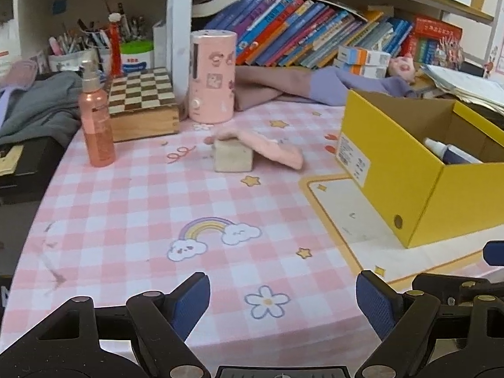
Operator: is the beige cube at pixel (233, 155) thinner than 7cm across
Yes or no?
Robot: yes
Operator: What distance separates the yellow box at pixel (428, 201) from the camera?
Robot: 333mm
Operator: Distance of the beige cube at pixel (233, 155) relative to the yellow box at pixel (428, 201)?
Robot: 264mm
